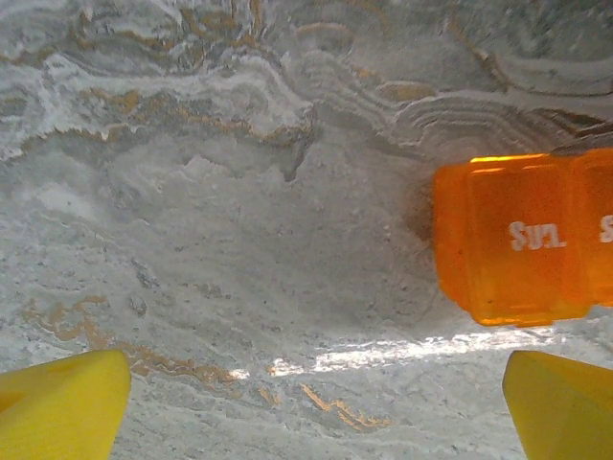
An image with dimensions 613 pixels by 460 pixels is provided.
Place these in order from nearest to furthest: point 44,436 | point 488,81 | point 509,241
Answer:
point 44,436, point 509,241, point 488,81

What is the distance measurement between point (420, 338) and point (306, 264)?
1.77 inches

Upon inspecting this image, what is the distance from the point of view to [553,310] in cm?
9.0

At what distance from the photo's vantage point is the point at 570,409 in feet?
0.228

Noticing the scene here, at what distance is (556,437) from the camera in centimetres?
7.4

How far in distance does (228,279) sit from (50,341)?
0.205 feet

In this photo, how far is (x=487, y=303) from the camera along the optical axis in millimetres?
89

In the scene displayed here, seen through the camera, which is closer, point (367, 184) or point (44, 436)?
point (44, 436)

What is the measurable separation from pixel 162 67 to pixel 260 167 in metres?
0.040

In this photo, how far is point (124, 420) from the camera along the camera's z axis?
0.126 meters

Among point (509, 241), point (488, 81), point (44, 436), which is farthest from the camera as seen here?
point (488, 81)

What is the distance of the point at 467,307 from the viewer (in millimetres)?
93

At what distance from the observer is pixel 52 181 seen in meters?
0.112

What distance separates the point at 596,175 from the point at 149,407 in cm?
14.8

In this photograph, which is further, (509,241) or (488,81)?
(488,81)

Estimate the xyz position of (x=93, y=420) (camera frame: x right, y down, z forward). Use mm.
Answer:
(-46, 40, 79)

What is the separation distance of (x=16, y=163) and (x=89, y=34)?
4.4 cm

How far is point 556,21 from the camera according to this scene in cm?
10.7

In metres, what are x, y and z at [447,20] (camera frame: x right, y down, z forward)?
(0.039, -0.060, 0.106)

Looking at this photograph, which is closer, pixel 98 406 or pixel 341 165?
pixel 98 406

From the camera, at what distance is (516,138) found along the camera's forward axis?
0.112m

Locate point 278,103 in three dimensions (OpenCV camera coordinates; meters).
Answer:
(-0.010, -0.037, 0.110)

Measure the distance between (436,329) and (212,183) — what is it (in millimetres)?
85
